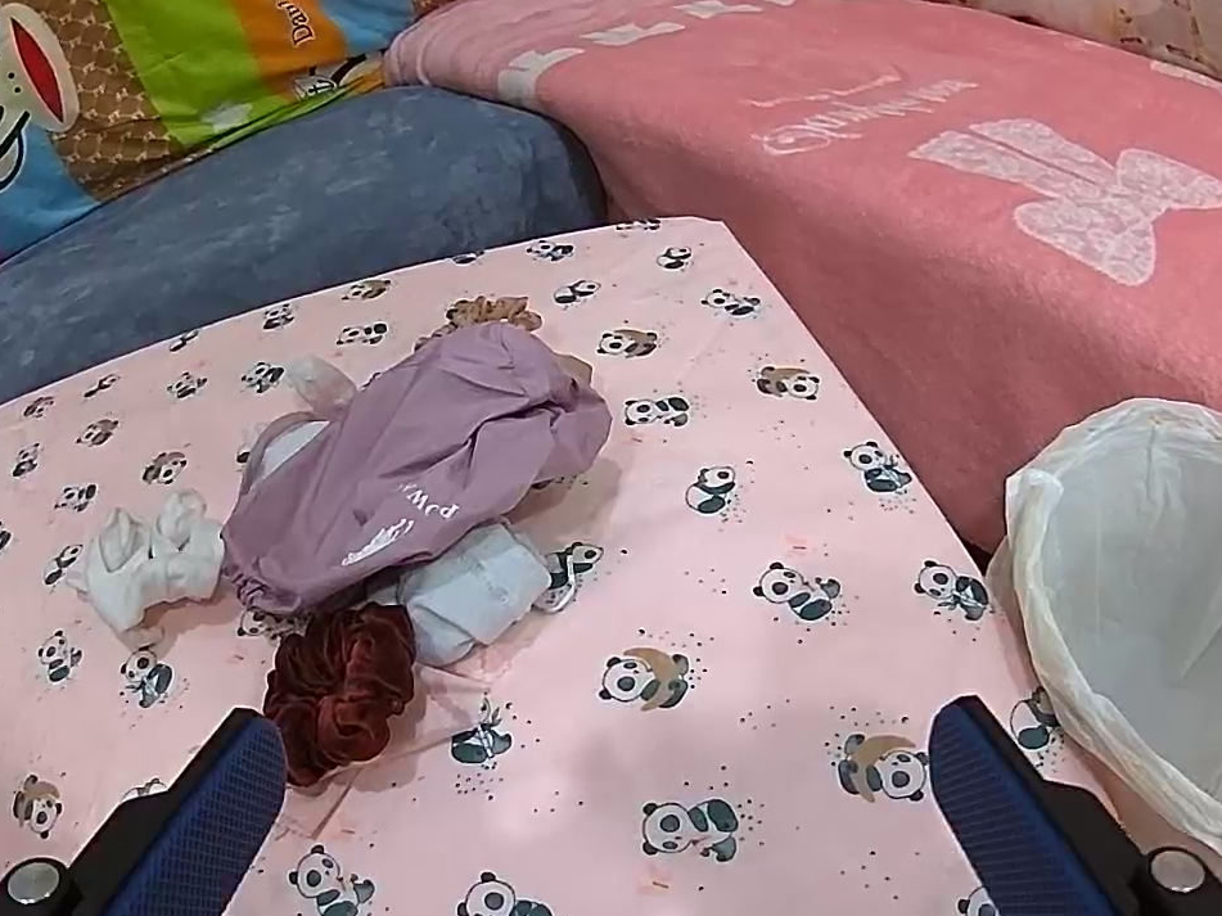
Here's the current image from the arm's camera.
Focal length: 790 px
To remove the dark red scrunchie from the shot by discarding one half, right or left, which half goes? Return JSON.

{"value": "left"}

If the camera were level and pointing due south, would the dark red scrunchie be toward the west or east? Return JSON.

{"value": "east"}

